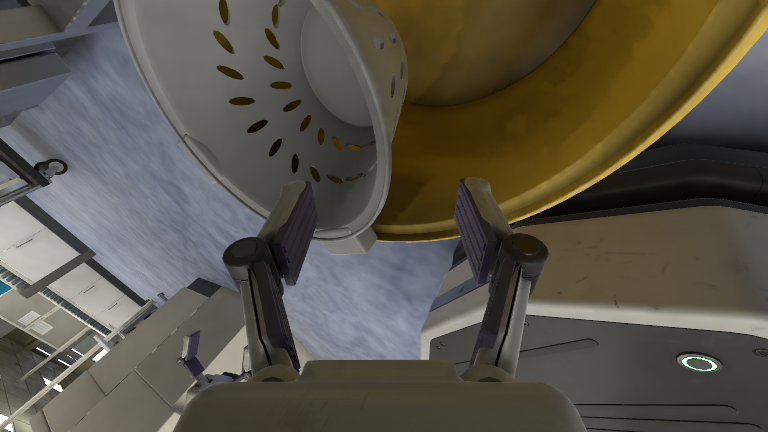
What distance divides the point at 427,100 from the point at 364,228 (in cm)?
29.4

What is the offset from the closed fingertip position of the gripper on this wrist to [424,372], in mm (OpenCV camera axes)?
(8, 34, -78)

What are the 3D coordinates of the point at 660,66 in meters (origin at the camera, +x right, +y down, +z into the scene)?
(0.116, -0.063, 0.120)

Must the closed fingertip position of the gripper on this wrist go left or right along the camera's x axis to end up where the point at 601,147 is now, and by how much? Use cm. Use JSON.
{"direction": "right", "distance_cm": 10.5}

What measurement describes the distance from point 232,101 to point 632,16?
0.330m

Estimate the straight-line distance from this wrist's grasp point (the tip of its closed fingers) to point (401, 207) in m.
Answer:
0.135

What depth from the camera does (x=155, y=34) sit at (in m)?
0.208

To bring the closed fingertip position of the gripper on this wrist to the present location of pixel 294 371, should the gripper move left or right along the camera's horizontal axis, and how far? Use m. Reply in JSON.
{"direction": "left", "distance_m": 0.021}

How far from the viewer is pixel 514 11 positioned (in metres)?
0.318

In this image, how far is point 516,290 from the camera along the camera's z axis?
0.275 feet

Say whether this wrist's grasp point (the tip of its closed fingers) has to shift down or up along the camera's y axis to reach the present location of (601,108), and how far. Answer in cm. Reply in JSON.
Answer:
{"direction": "up", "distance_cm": 5.6}

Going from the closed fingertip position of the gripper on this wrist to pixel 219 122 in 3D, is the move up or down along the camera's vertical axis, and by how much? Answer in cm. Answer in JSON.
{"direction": "up", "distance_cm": 8.7}

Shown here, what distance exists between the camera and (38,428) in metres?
1.429

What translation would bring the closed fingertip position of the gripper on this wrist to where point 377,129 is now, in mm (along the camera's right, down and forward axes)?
(-4, -45, 20)

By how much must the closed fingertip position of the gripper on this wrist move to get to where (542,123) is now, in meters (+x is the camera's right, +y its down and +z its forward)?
(0.122, -0.069, 0.084)

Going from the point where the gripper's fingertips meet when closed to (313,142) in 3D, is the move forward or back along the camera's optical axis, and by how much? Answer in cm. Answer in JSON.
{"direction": "forward", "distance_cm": 17.9}

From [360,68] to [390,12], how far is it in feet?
1.033

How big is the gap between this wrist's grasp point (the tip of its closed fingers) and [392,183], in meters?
0.175

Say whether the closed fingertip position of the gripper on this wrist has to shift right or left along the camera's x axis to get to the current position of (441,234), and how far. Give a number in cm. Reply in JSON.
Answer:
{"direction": "right", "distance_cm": 4.4}

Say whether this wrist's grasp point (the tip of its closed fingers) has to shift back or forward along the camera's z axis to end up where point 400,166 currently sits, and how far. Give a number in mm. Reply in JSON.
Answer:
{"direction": "forward", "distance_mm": 194}
